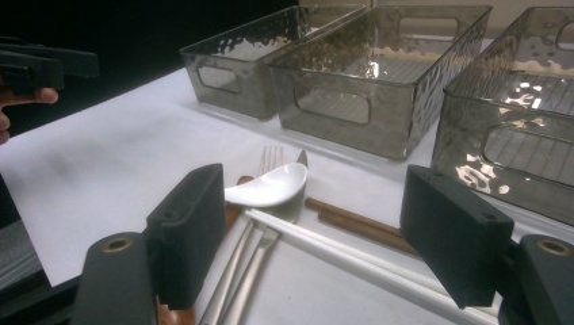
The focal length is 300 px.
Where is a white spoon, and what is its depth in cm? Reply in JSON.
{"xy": [275, 186], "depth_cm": 24.3}
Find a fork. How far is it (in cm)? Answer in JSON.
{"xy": [271, 156], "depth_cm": 30.9}
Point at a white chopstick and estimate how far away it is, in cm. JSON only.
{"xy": [408, 280], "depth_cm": 18.1}
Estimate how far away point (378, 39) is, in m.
0.47
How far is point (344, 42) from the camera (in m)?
0.41
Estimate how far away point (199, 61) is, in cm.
38.7
